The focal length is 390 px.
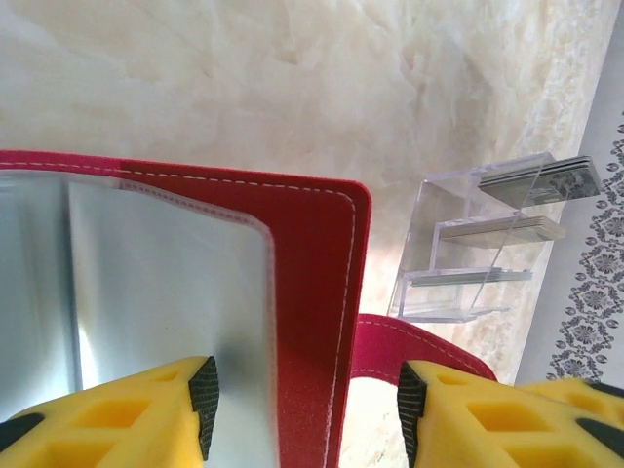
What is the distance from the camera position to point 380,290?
0.760 feet

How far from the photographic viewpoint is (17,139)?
0.089 meters

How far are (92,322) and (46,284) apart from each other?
0.057 feet

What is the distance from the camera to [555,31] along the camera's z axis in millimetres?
363

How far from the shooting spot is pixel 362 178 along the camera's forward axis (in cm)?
19.2

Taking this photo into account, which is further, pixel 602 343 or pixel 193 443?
pixel 602 343

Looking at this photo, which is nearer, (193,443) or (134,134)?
(193,443)

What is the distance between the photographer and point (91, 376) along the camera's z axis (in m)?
0.111

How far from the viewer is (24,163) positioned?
0.087 metres

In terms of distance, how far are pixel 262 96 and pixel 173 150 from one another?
0.040m

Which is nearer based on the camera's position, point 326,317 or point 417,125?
point 326,317

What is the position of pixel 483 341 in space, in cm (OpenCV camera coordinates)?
(20.1, 11.8, 43.1)

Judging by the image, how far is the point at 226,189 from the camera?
8.8 centimetres

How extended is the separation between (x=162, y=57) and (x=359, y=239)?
0.078m

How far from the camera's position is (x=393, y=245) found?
9.06 inches

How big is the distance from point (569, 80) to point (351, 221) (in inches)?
19.86

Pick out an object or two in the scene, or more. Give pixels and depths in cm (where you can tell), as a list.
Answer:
- clear stand (459, 263)
- open red wallet (312, 253): 8.7 cm
- marble table (292, 88): 14.6 cm

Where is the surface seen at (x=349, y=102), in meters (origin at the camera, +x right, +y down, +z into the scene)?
(0.020, -0.060, 0.172)
